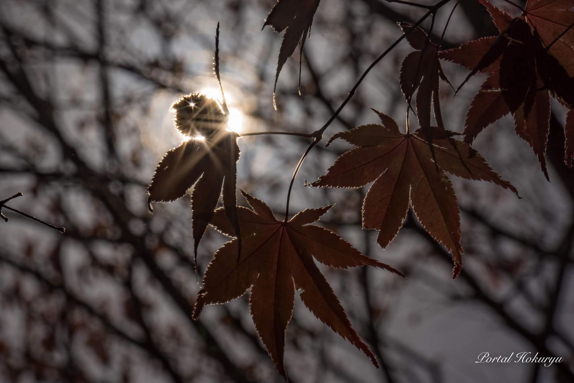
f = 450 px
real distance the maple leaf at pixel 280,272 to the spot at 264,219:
2 centimeters
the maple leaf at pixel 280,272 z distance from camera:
14 centimeters
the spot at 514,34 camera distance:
12 centimeters
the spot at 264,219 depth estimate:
14 centimeters
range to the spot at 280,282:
14 centimeters
